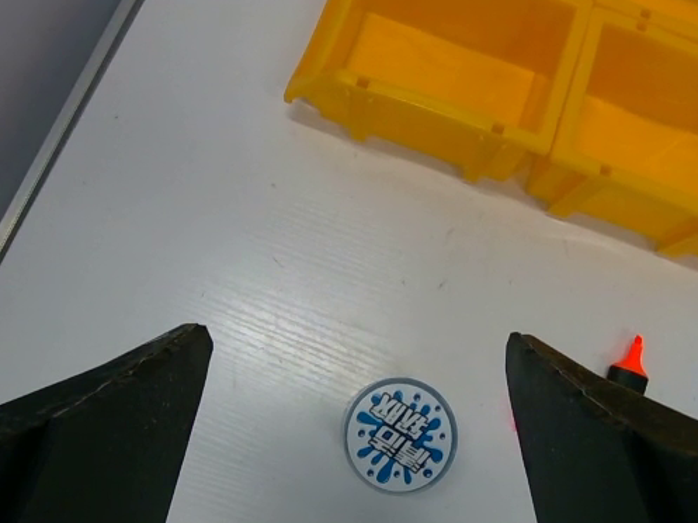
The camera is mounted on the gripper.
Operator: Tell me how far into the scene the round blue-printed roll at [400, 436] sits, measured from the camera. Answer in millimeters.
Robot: Maybe 299 millimeters.
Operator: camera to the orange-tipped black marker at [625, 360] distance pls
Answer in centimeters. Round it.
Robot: Somewhere near 38 centimeters.
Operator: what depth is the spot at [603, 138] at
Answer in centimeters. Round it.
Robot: The camera is 42 centimeters from the spot at [603, 138].
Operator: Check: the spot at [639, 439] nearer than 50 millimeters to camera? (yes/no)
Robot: no
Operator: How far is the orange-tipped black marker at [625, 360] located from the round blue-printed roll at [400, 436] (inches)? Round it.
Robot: 7 inches
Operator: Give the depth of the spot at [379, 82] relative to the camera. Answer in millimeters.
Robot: Approximately 344 millimeters.
